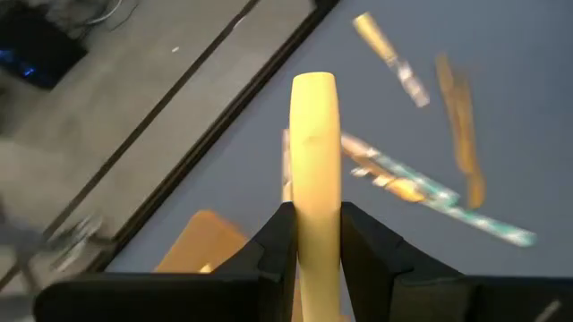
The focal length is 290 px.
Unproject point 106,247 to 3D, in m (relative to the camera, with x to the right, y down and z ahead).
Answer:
(-0.312, 0.143, 0.491)

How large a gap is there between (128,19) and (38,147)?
116.6cm

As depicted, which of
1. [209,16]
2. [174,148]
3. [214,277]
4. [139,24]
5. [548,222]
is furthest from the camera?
[139,24]

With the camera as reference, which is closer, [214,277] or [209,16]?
[214,277]

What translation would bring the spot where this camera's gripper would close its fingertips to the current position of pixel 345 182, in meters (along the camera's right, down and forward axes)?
(0.074, 0.008, 0.329)

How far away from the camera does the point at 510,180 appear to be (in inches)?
14.69

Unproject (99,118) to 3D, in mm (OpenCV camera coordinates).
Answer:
(-1271, -305, 1927)

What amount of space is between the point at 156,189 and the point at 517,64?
0.617 meters

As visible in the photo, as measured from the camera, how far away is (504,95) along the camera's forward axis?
414 millimetres

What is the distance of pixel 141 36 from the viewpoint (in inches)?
83.98

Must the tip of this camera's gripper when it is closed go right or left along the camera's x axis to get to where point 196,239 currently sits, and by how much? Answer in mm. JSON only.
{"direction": "left", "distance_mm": 145}

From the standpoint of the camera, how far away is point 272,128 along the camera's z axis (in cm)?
51.1

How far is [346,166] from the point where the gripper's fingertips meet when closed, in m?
0.346

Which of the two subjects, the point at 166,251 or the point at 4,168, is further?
the point at 4,168

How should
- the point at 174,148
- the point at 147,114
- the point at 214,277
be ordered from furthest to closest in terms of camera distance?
1. the point at 147,114
2. the point at 174,148
3. the point at 214,277

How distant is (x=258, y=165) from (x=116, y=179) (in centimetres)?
151.9

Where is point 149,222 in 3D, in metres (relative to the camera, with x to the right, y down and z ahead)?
(-0.250, 0.104, 0.515)

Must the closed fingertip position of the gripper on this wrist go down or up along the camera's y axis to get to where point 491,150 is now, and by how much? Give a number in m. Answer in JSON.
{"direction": "up", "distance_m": 0.037}

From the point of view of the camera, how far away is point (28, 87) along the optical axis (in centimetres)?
234.1

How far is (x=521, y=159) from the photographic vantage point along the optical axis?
1.240 ft

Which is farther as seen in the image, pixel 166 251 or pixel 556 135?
pixel 166 251

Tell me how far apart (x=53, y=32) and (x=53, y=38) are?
0.145 feet

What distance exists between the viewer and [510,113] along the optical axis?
1.322ft

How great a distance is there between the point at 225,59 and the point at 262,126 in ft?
4.674

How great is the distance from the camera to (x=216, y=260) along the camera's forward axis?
451mm

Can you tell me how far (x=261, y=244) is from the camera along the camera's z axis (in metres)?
0.071

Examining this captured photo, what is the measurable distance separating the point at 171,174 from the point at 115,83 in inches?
74.70
